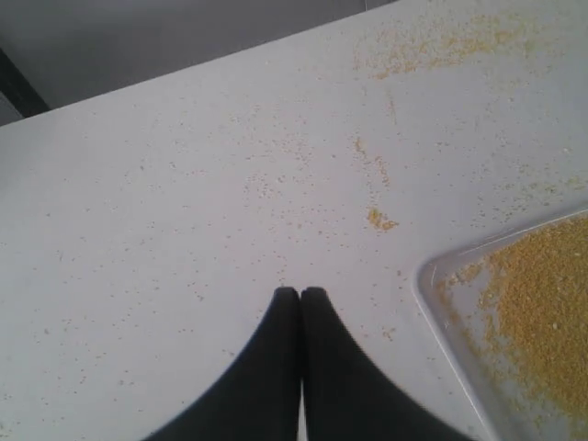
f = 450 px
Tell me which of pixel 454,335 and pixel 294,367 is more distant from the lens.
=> pixel 454,335
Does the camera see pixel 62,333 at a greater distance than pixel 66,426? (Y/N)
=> Y
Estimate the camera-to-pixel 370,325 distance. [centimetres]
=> 36.9 centimetres
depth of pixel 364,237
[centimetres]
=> 42.4 centimetres
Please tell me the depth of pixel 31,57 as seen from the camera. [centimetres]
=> 99.6 centimetres
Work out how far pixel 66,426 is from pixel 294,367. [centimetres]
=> 38.0 centimetres
